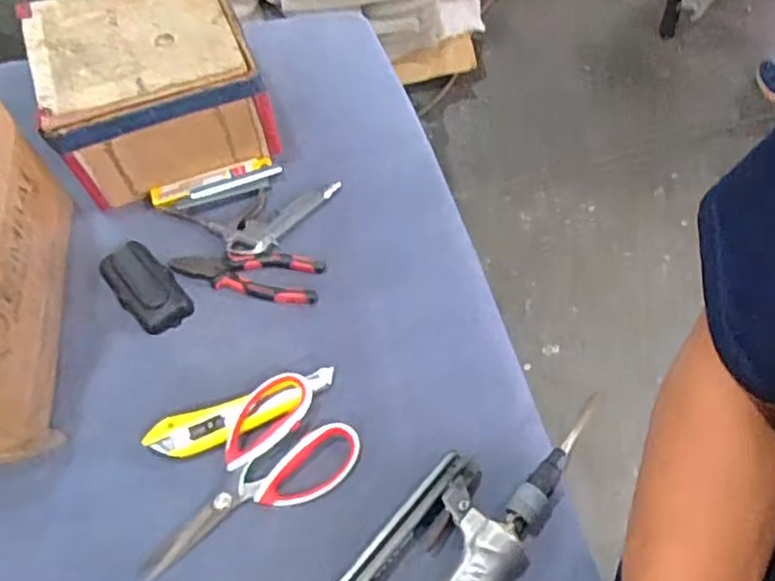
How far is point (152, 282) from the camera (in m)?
0.663
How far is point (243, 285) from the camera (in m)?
0.697
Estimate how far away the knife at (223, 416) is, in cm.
60.6
